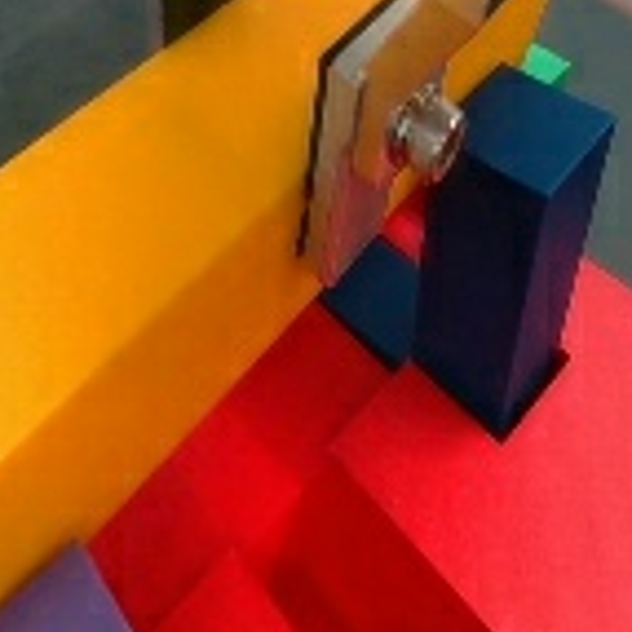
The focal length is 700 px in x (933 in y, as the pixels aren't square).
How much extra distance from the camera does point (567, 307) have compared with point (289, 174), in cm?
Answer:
7.7 cm
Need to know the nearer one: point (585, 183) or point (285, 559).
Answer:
point (585, 183)
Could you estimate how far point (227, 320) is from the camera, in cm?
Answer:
12.4 cm
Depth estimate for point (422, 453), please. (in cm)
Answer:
19.1 cm
